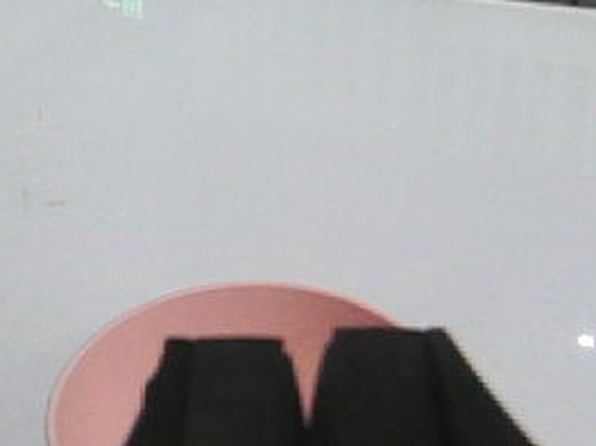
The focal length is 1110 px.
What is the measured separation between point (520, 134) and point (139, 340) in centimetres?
34.6

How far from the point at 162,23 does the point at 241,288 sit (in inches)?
17.00

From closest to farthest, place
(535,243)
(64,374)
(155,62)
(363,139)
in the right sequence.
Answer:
1. (64,374)
2. (535,243)
3. (363,139)
4. (155,62)

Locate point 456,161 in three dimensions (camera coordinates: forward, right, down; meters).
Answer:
(0.655, 0.093, -0.036)

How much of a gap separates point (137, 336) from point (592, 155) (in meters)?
0.351

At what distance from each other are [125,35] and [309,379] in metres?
0.435

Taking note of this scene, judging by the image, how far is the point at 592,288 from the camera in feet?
1.804

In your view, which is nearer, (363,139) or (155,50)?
(363,139)

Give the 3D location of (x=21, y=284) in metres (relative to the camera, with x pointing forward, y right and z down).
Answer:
(0.540, -0.133, 0.029)

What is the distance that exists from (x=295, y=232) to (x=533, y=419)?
6.64 inches

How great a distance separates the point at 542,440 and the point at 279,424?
0.382 m

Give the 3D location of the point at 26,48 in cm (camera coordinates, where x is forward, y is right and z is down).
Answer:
(78.2, -19.3, -12.4)

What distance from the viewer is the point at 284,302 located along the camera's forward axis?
441 mm

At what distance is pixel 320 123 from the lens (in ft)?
2.273

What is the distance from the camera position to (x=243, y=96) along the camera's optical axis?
2.367ft

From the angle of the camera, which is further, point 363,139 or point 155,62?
point 155,62

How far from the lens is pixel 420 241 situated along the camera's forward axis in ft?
1.905

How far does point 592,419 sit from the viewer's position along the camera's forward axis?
0.472 metres

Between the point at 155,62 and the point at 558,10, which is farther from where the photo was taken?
the point at 558,10

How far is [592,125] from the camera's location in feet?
2.293

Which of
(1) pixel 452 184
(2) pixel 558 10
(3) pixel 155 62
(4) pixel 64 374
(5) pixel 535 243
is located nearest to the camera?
(4) pixel 64 374

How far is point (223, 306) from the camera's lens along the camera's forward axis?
17.36 inches

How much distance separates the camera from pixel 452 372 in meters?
0.107
